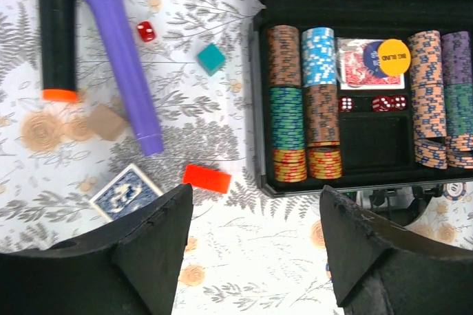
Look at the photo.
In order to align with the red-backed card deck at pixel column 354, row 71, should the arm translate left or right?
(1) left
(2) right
2

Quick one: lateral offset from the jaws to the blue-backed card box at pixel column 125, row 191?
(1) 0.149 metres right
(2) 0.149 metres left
2

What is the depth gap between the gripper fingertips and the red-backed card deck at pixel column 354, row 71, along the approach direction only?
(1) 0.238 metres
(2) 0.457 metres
1

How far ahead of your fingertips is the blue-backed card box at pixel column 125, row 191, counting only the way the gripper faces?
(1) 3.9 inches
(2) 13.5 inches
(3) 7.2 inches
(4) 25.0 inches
1

